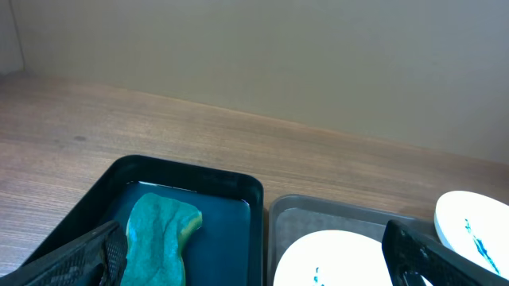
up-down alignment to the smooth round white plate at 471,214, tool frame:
Down by 8 inches
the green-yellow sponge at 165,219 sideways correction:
Left by 4 inches
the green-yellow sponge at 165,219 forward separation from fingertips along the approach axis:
5 inches
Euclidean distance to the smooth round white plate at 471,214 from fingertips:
17 inches
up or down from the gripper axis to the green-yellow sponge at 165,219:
Down
